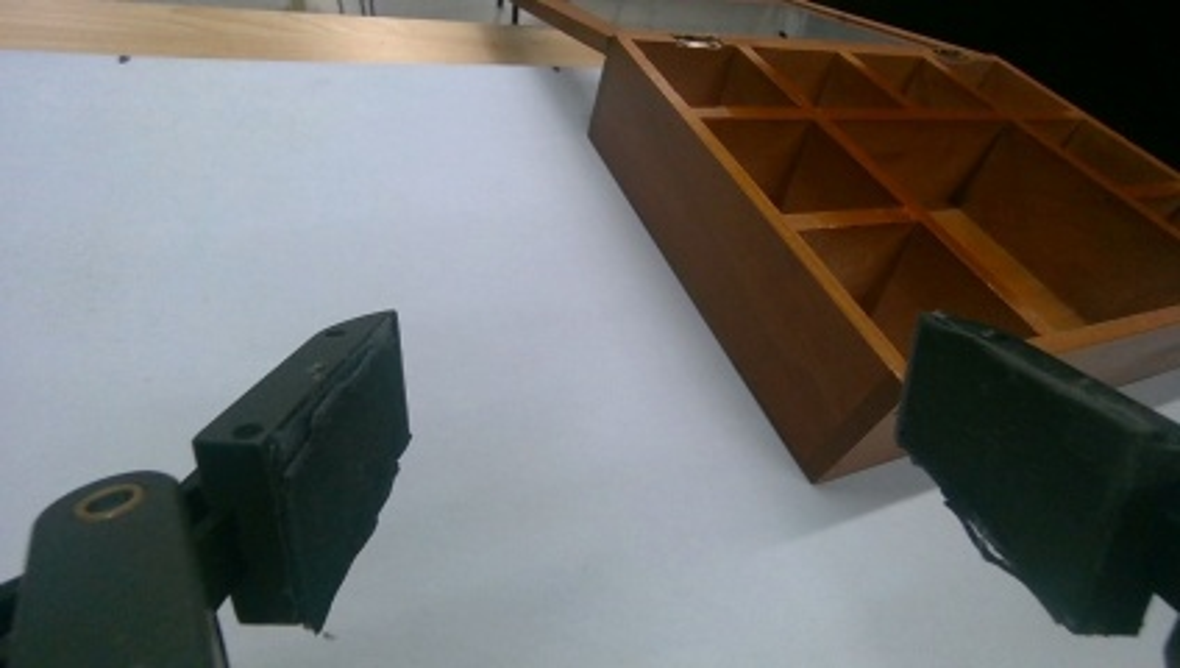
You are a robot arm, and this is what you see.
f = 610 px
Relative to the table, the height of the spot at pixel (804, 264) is 2 in.
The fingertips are 3 in off the table.
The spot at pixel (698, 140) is 2 in above the table.
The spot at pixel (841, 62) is 2 in above the table.
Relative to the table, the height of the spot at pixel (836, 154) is 2 in.
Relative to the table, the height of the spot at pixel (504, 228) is 0 in.
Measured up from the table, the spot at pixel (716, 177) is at 2 in.
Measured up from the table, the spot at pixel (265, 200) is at 0 in.
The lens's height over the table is 6 in.
